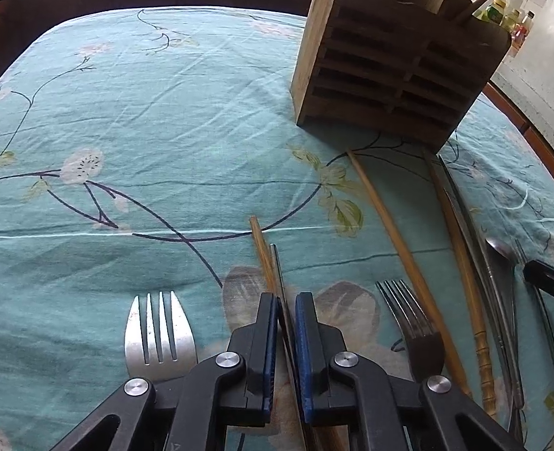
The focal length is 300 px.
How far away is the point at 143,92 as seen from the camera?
0.22 meters

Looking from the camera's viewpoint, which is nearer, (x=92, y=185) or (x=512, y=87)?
(x=92, y=185)

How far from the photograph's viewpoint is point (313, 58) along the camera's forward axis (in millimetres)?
197

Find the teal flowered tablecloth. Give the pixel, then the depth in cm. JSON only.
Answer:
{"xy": [136, 112], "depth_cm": 20.4}

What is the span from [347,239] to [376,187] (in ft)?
0.19

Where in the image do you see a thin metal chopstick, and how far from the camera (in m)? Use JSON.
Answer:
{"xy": [278, 265], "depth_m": 0.158}

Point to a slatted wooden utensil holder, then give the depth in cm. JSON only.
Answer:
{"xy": [398, 54], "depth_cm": 18.5}

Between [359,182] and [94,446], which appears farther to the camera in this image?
[359,182]

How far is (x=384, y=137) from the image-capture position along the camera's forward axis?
254mm

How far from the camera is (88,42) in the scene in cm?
27.1

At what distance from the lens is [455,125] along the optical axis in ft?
0.79

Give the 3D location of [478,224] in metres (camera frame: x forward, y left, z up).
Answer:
(0.221, -0.175, 0.001)

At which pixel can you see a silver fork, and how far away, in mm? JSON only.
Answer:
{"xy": [166, 343], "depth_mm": 118}

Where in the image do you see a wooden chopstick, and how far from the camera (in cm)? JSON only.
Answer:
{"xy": [259, 236], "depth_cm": 16.6}

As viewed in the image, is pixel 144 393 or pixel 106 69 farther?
pixel 106 69

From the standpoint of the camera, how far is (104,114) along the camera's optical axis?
197 millimetres

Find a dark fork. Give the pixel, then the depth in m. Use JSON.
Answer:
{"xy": [413, 316], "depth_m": 0.156}

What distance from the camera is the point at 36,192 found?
147 mm

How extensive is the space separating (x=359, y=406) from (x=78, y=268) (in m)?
0.14

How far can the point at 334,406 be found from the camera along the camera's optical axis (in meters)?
0.07

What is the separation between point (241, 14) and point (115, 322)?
0.45 m

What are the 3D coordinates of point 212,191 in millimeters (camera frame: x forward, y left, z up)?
(177, 39, 20)

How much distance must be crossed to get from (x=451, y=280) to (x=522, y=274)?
0.10 meters
